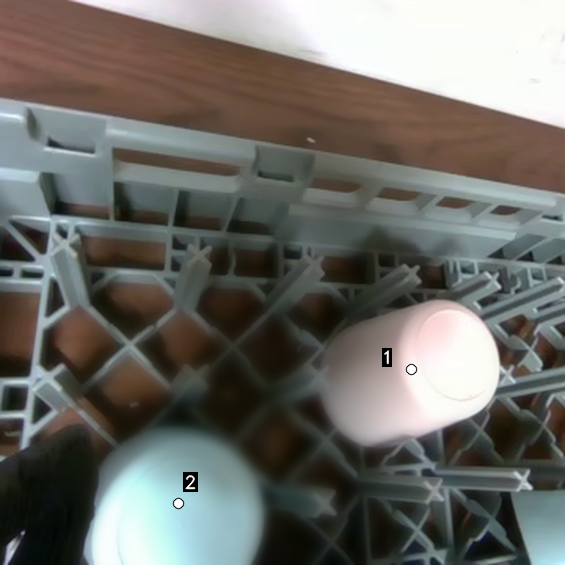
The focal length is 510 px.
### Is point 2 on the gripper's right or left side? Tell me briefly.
Confirmed: left.

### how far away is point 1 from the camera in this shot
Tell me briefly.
It's roughly 23.0 centimeters from the lens.

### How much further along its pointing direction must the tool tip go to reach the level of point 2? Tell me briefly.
About 5.5 centimeters along the axis.

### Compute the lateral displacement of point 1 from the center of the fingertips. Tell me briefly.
Around 2.2 centimeters to the right.

